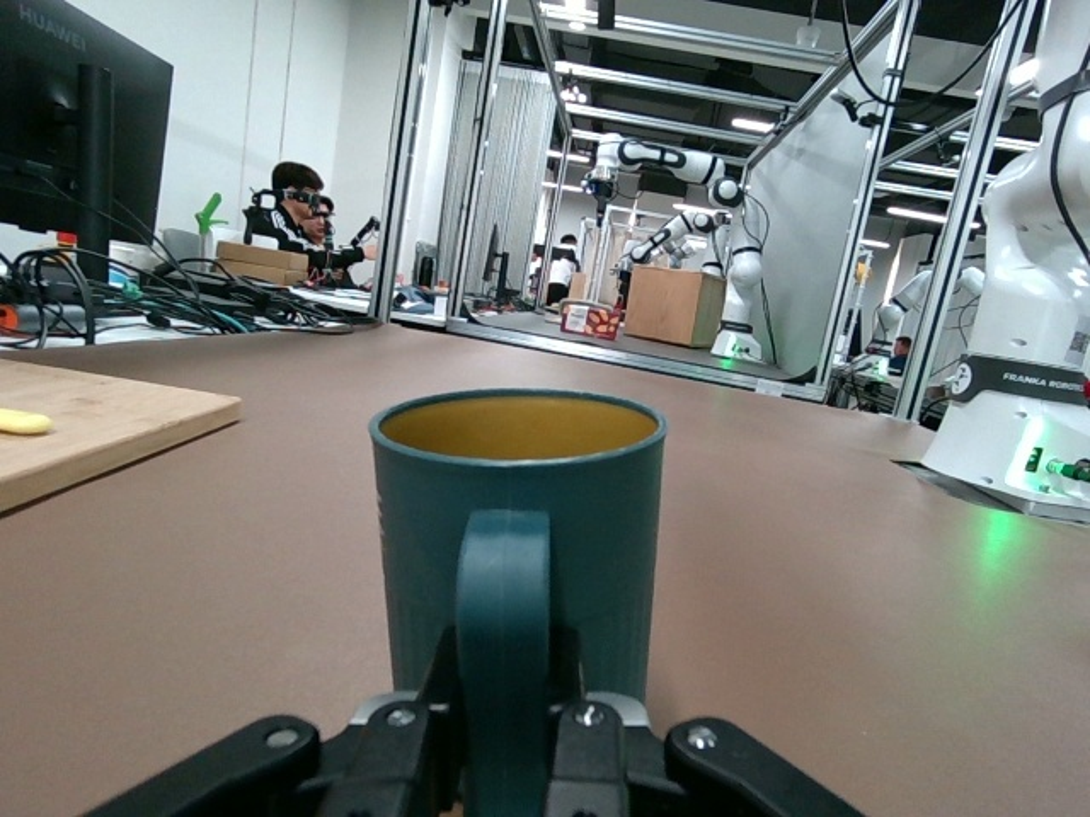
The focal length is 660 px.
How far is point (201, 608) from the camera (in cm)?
24.2
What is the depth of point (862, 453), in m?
0.887
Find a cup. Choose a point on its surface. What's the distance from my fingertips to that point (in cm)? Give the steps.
Where the fingertips would meet: at (508, 665), depth: about 16.4 cm
Cup: at (520, 492), depth: about 14.8 cm
Forward = object depth - fingertip depth = 14.8 - 16.4 = -1.6 cm
Right of the fingertips: about 0.4 cm
Down from the fingertips: about -4.5 cm
Distance = sqrt(forward^2 + right^2 + down^2) = sqrt((-1.6)^2 + 0.4^2 + (-4.5)^2) = 4.8 cm
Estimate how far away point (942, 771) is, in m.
0.223
